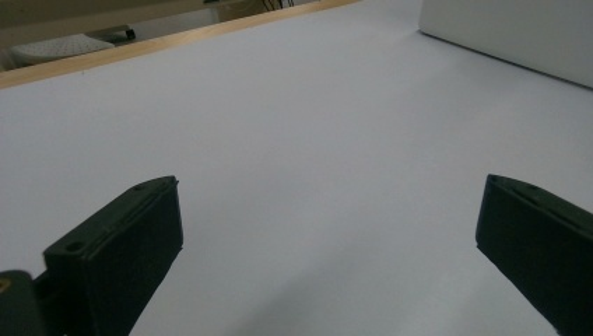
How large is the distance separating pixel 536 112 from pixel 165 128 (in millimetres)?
326

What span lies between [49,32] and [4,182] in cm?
126.0

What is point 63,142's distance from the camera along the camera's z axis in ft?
0.745

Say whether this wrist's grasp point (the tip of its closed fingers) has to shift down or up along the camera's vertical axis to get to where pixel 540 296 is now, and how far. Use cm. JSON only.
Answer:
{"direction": "down", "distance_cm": 2.4}

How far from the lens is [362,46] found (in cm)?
37.2

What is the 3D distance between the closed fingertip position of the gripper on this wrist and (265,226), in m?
0.075

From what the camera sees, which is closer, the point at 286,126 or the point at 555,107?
the point at 286,126

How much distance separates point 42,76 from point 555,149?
0.499 metres

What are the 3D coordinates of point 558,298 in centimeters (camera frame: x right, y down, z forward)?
(6.0, 3.0, 7.0)

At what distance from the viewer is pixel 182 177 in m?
0.204

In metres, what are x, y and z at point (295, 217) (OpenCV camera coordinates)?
(-0.001, 0.030, 0.182)

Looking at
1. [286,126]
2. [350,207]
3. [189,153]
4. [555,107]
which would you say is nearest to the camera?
[350,207]

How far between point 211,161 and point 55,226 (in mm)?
97

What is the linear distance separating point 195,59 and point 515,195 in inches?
13.14

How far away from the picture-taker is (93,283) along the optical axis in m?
0.056

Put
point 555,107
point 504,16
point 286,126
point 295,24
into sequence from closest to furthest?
point 286,126
point 555,107
point 504,16
point 295,24

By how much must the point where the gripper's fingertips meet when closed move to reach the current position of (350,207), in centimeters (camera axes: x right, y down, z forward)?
(2.4, 1.7, 7.5)

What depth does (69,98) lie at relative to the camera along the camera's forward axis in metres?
0.271

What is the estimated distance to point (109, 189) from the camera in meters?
0.194

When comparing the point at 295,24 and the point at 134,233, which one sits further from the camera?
the point at 295,24

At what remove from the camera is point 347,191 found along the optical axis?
199 mm

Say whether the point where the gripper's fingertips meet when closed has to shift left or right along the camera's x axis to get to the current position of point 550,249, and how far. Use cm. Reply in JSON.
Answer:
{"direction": "right", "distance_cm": 4.9}

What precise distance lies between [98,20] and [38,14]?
180mm

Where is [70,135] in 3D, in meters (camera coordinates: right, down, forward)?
(-0.176, -0.025, 0.234)

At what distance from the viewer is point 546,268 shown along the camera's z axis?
7.2 cm

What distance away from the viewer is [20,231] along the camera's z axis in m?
0.169
